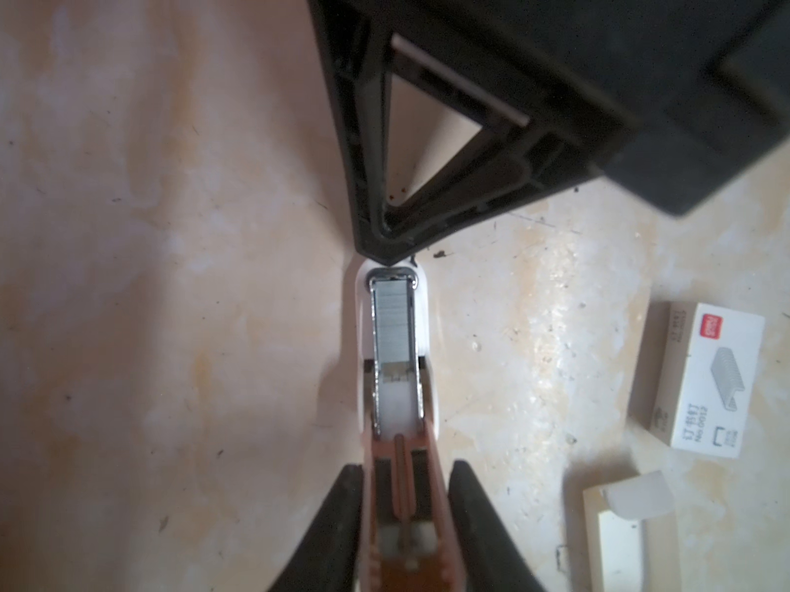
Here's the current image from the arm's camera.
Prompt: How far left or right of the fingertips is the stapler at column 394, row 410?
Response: Around 3 mm to the left.

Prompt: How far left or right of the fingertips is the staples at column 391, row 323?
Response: Around 4 mm to the left.

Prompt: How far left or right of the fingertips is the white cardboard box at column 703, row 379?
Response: Around 117 mm to the right.

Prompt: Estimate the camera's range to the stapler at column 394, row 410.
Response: It's 111 mm away.

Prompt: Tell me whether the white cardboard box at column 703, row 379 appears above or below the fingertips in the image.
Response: The white cardboard box at column 703, row 379 appears above the fingertips in the image.

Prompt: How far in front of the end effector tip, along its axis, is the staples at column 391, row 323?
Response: 40 mm from the fingertips.

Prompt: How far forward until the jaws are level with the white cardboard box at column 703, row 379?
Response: It's 39 mm.

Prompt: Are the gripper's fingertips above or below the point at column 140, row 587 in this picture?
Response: The gripper's fingertips appear above the point at column 140, row 587 in the picture.

